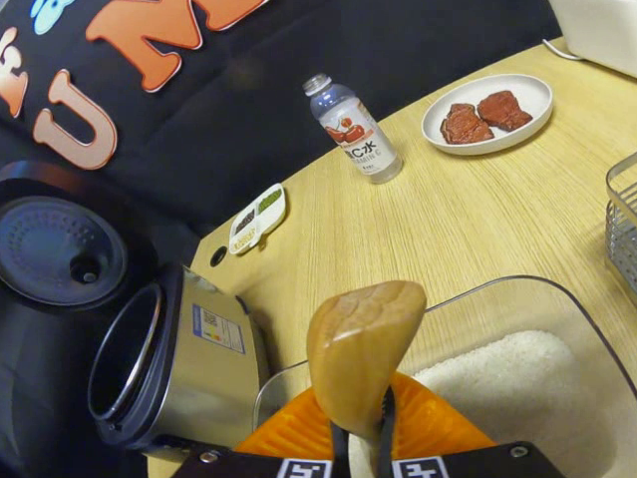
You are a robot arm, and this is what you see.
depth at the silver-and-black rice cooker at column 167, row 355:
22.8 cm
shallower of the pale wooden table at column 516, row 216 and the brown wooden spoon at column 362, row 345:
The brown wooden spoon
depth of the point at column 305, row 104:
63.4 cm
